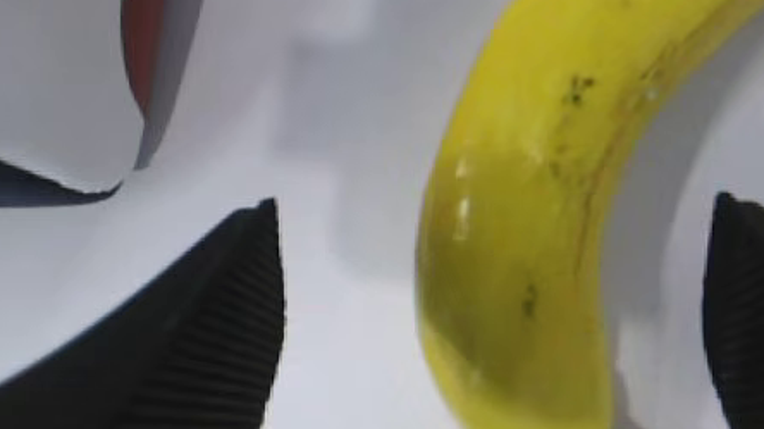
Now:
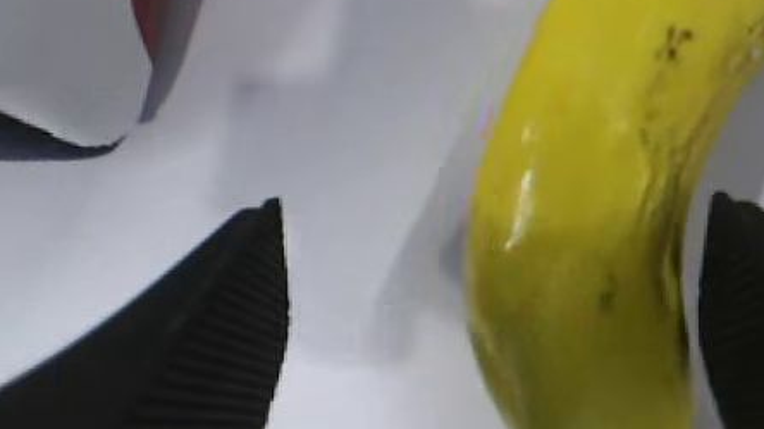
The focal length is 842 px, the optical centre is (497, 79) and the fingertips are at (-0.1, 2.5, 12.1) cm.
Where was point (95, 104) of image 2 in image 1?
[95, 156]
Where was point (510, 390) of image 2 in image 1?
[453, 385]
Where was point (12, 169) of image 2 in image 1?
[22, 216]
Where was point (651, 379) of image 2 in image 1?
[572, 374]
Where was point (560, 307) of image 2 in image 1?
[490, 313]
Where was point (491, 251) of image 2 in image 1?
[434, 268]
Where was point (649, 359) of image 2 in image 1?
[569, 356]
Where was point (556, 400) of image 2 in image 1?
[492, 392]
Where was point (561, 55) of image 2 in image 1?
[487, 102]
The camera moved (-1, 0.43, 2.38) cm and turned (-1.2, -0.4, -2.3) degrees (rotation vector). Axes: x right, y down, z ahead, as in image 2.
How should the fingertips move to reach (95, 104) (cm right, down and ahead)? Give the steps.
Same point in image 1: (95, 156)
Lens distortion: small
Without the rotation = (95, 156) rotated by (1.2, 0.4, 2.3) degrees = (100, 122)
Disparity in y = 122 - 104 = 18 px
Pixels from centre = 122 - 79 = 43 px
Depth = (focal length · move down - pixels from centre · move ahead) / disparity = (842 · 0.43 - 43 · 2.38) / 18 = (362.06 - 102.34) / 18 = 259.72 / 18 = 14.4 cm
Right of the camera = (x - centre x) · depth / focal length = (95 - 497) · 14.4 / 842 = -6.9 cm
Down from the camera = (y - centre y) · depth / focal length = (104 - 79) · 14.4 / 842 = 0.4 cm
Offset = (right, down, depth) - fingertips = (-6.9, 0.4, 14.4) - (-0.1, 2.5, 12.1) = (-6.8, -2.1, 2.3) cm
Between the fingers? no
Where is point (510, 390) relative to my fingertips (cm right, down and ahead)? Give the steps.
Same point in image 1: (453, 385)
Lens distortion: small
Without the rotation = (453, 385) rotated by (1.2, 0.4, 2.3) degrees = (447, 363)
Disparity in x = 447 - 510 = -63 px
Pixels from centre = 447 - 497 = -50 px
Depth = (focal length · move right - pixels from centre · move ahead) / disparity = (842 · (-1) - (-50) · 2.38) / (-63) = (-842 - (-119)) / (-63) = -723 / (-63) = 11.5 cm
Right of the camera = (x - centre x) · depth / focal length = (510 - 497) · 11.5 / 842 = 0.2 cm
Down from the camera = (y - centre y) · depth / focal length = (390 - 79) · 11.5 / 842 = 4.2 cm
Offset = (right, down, depth) - fingertips = (0.2, 4.2, 11.5) - (-0.1, 2.5, 12.1) = (0.3, 1.7, -0.6) cm
Between the fingers? maybe
